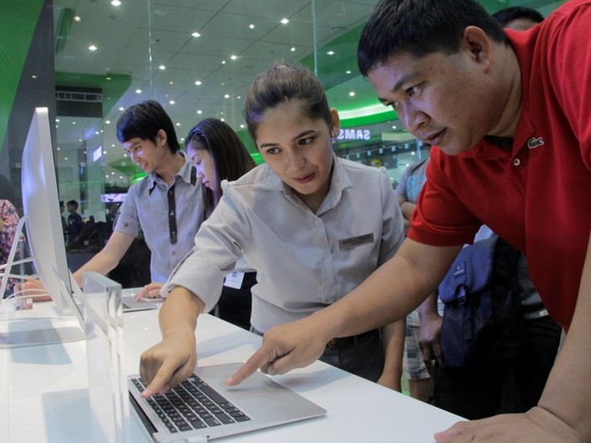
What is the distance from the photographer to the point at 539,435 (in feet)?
1.86

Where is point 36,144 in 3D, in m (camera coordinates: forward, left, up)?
(0.94, 0.44, 0.13)

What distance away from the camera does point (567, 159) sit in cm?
77

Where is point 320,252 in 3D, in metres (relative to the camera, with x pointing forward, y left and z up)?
(1.32, -0.06, -0.08)

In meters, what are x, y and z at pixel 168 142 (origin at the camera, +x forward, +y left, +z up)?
(2.55, 0.59, 0.37)

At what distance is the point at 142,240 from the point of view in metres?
4.26

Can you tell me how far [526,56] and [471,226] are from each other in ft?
1.15

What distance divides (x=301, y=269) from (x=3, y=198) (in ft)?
12.0

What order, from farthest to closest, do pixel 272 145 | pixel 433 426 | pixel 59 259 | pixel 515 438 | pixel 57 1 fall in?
pixel 57 1 > pixel 272 145 > pixel 59 259 > pixel 433 426 > pixel 515 438

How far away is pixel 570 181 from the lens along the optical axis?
77cm

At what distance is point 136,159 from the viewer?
2511mm

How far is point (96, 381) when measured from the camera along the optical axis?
2.00ft

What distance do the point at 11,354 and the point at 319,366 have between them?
75 centimetres

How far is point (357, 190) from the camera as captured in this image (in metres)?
1.37

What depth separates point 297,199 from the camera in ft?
4.43

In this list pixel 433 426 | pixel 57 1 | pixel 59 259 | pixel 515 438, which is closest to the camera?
pixel 515 438

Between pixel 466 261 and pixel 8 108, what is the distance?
4.00m

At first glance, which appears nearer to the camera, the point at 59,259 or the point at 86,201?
the point at 59,259

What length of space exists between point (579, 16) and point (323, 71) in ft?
13.1

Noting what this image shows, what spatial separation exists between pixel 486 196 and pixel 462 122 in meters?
0.17

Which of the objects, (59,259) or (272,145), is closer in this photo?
(59,259)

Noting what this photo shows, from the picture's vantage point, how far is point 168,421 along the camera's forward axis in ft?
2.49

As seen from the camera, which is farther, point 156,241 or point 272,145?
point 156,241
